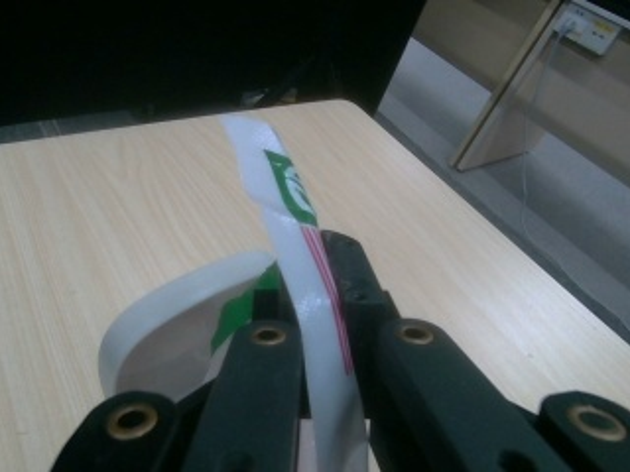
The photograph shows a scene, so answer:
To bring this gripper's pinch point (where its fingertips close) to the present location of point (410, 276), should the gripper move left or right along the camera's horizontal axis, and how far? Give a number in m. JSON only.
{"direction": "right", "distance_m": 0.092}

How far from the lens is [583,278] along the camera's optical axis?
1557 mm

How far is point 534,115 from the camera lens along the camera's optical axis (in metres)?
1.520

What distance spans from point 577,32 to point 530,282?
1207 mm

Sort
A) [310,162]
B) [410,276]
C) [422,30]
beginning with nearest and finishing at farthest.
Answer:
[410,276], [310,162], [422,30]

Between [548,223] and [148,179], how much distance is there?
1.690m

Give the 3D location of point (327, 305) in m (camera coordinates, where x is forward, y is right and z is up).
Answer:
(0.082, 0.002, -0.013)

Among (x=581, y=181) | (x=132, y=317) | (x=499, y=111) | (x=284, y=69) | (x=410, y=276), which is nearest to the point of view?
(x=132, y=317)

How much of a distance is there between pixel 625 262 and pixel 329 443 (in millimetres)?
1974

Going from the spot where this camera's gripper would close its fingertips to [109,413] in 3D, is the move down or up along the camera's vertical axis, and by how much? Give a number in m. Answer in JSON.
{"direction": "down", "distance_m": 0.018}

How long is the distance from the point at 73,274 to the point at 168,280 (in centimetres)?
7.2

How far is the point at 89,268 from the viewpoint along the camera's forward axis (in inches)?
12.82

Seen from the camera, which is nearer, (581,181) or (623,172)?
(623,172)

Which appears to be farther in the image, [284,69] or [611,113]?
[611,113]

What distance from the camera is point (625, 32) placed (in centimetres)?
125.2

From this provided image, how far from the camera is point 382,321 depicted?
8.1 cm

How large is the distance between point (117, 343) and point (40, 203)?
12.06 inches

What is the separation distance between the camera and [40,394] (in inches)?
9.99

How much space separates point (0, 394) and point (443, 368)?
0.292 metres

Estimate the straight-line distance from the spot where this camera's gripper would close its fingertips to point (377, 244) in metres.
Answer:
0.332

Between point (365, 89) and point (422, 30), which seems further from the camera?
point (422, 30)

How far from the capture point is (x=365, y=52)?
1.213m

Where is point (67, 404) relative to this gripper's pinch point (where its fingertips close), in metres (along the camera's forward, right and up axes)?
(0.143, -0.154, -0.100)

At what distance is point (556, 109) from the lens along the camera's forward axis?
4.782 feet

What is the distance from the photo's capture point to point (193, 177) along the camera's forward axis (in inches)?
16.93

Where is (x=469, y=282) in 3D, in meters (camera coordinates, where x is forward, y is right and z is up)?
(0.439, 0.152, -0.046)

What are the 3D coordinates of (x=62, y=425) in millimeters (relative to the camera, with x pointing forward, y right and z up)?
(246, -154, -116)
